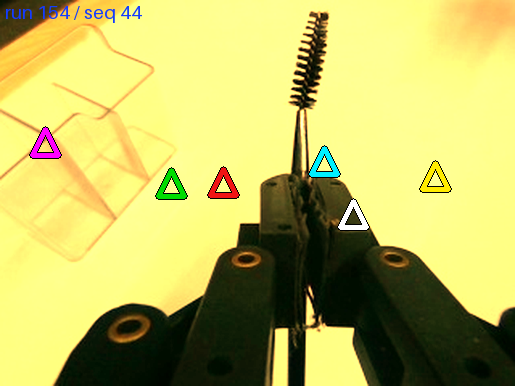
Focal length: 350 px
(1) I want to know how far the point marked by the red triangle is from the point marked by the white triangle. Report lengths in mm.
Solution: roughly 213mm
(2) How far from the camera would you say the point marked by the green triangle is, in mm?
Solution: roughly 289mm
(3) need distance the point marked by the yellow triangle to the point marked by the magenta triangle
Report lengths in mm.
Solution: roughly 288mm
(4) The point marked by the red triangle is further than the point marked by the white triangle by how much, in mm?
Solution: roughly 206mm
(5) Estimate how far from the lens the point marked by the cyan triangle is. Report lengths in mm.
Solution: roughly 303mm
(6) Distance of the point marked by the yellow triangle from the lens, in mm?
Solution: roughly 297mm
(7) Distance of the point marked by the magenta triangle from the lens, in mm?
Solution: roughly 186mm
